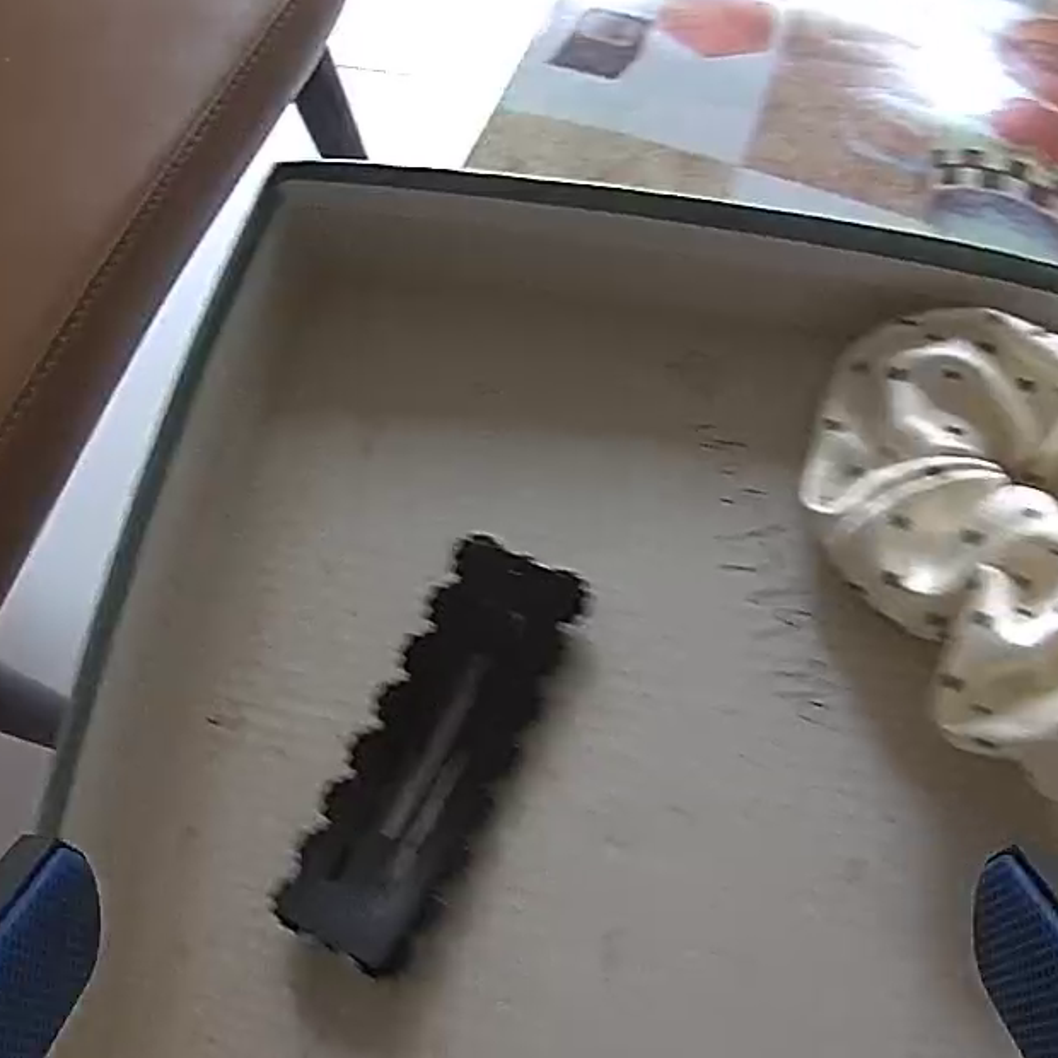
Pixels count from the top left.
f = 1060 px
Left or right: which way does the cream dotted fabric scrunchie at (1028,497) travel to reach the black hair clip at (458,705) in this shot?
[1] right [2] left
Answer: 2
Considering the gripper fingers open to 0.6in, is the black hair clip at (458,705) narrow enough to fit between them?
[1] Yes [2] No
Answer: 2
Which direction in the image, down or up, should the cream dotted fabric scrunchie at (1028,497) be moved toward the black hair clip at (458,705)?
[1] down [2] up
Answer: 1
